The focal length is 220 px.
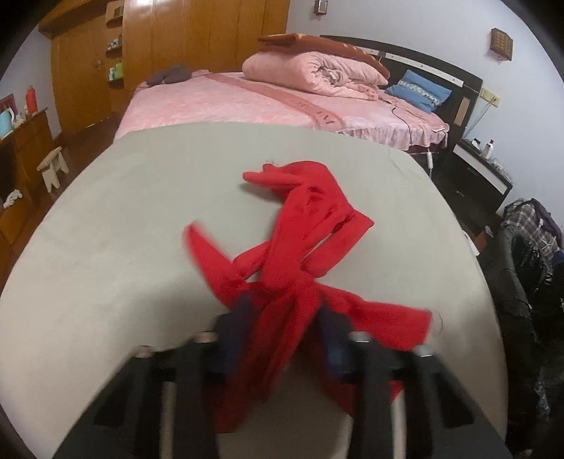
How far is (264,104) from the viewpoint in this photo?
0.639 m

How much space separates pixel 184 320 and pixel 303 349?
0.073 metres

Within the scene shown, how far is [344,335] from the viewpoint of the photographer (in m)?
0.080

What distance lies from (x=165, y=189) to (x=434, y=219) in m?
0.309

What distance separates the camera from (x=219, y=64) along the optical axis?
2.160m

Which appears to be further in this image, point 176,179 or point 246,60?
point 246,60

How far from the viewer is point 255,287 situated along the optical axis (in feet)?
0.415

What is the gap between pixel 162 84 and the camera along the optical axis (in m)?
1.096

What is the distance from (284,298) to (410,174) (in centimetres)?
29.4

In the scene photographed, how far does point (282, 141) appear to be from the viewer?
0.935ft

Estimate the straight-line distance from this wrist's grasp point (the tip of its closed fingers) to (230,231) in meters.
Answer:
0.068

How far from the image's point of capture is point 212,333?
0.262 feet

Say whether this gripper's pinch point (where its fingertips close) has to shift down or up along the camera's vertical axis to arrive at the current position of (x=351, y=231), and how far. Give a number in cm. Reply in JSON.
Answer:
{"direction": "up", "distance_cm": 4.2}

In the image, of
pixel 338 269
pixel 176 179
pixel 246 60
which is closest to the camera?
pixel 338 269

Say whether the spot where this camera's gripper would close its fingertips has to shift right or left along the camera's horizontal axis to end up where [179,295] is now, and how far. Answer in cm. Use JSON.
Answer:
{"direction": "left", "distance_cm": 6.6}

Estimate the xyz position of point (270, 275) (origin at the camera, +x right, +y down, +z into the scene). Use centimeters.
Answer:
(-0.7, 2.0, 12.4)

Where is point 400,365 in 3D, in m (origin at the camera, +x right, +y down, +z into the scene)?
(0.045, 0.047, 0.063)

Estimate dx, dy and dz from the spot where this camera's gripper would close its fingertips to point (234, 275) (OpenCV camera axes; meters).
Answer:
(-0.030, -0.013, 0.003)

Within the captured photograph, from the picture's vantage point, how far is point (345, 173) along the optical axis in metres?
0.246

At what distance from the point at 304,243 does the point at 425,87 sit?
1.843 meters

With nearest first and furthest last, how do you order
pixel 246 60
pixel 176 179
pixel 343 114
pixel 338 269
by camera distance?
pixel 338 269 < pixel 176 179 < pixel 343 114 < pixel 246 60

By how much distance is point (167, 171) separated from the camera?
217 mm

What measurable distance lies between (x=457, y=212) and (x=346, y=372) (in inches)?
64.13

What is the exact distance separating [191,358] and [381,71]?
149.1 cm

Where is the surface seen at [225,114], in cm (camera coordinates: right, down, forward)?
(-16.6, -36.7, 53.9)

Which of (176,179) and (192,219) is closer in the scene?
(192,219)

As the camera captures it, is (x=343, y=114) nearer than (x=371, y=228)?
No
